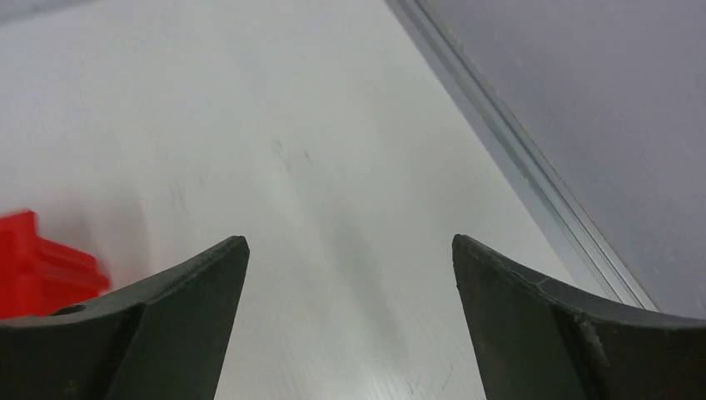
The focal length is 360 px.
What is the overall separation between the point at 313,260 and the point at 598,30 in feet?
0.922

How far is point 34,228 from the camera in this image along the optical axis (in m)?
0.199

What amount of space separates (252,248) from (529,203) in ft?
0.810

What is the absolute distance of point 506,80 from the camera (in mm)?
376

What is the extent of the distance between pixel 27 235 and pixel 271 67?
9.04 inches

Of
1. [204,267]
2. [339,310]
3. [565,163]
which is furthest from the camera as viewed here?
[565,163]

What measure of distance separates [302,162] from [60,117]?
214 millimetres

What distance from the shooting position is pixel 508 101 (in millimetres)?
379

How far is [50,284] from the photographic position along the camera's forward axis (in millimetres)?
196

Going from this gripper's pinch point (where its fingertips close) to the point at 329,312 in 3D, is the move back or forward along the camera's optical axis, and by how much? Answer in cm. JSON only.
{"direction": "forward", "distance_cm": 11.5}

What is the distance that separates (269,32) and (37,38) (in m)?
0.215

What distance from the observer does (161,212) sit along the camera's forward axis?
28.3cm

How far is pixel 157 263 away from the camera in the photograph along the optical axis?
269 mm

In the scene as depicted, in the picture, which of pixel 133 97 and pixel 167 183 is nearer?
pixel 167 183

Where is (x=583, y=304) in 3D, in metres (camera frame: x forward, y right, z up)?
(0.077, 0.050, -0.022)

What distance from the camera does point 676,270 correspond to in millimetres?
296

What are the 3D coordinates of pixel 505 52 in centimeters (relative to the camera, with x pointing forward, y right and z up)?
(36.3, 15.7, 15.1)

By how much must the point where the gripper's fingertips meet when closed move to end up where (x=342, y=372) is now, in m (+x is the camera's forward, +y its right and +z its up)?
(0.101, -0.004, -0.103)

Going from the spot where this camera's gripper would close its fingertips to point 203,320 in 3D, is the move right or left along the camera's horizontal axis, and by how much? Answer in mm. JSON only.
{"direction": "left", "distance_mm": 42}

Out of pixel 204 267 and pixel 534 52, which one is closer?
pixel 204 267

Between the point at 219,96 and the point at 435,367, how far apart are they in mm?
288

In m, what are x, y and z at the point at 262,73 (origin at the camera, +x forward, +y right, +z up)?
(0.338, -0.083, 0.120)

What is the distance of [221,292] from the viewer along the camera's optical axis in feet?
0.392

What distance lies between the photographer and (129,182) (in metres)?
0.290

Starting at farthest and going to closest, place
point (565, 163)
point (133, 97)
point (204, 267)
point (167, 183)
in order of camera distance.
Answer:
point (565, 163) > point (133, 97) > point (167, 183) > point (204, 267)

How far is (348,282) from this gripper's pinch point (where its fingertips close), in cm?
13.1

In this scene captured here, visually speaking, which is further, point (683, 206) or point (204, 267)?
point (683, 206)
